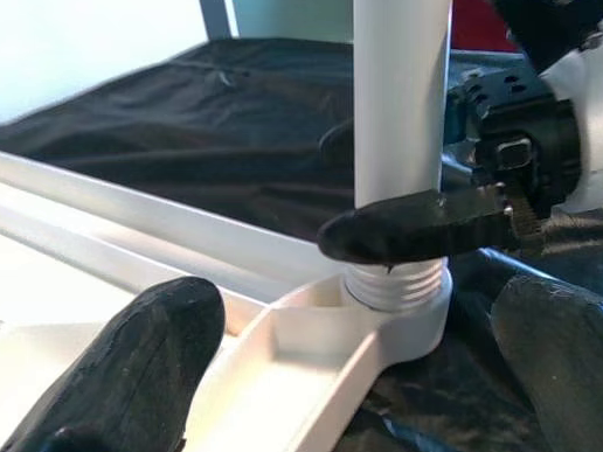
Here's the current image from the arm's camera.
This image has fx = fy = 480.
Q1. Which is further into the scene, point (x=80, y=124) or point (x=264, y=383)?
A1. Point (x=80, y=124)

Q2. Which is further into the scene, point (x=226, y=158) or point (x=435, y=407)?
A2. Point (x=226, y=158)

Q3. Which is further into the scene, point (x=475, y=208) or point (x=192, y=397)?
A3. Point (x=475, y=208)

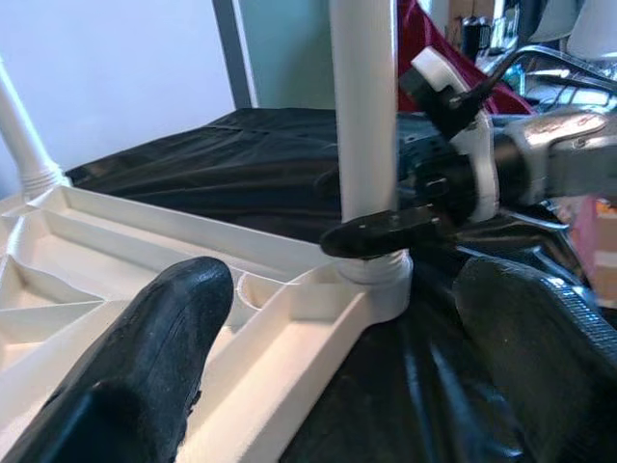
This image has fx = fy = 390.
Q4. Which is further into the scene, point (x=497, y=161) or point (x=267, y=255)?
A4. Point (x=267, y=255)

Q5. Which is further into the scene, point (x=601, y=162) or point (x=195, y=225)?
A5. Point (x=195, y=225)

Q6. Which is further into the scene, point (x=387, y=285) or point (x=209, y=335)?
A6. Point (x=387, y=285)

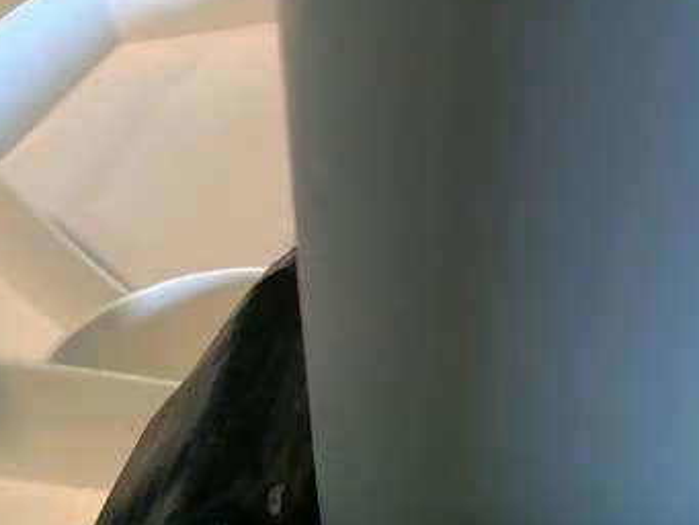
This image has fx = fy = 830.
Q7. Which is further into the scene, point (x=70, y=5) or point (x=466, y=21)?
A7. Point (x=70, y=5)

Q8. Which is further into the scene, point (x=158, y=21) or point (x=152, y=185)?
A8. Point (x=158, y=21)

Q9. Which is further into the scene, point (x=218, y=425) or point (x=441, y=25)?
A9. Point (x=218, y=425)

